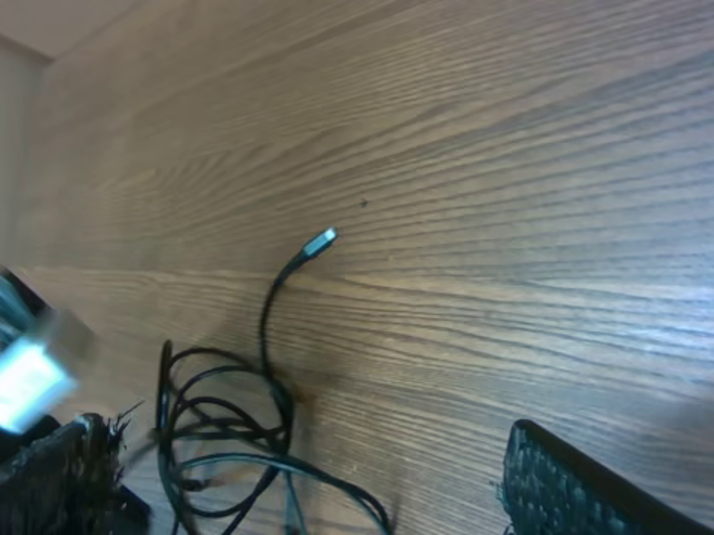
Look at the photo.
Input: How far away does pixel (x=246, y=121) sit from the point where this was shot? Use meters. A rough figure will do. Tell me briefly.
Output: The distance between the lens and pixel (x=246, y=121) is 0.46 metres.
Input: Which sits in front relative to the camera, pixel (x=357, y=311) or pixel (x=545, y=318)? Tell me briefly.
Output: Between pixel (x=357, y=311) and pixel (x=545, y=318), the lens is nearest to pixel (x=545, y=318).
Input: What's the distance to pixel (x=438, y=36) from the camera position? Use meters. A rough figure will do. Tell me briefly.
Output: The depth of pixel (x=438, y=36) is 0.34 metres.
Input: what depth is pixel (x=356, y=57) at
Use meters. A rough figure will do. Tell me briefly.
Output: Looking through the camera, pixel (x=356, y=57) is about 0.39 metres away.
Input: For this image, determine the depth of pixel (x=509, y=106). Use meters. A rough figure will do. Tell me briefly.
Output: In this image, the depth of pixel (x=509, y=106) is roughly 0.31 metres.
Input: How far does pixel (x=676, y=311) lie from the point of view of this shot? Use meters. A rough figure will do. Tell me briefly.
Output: The depth of pixel (x=676, y=311) is 0.24 metres.
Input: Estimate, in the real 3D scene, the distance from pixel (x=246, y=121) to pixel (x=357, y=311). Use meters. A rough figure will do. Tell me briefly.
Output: Measured point to point, pixel (x=246, y=121) and pixel (x=357, y=311) are 0.23 metres apart.
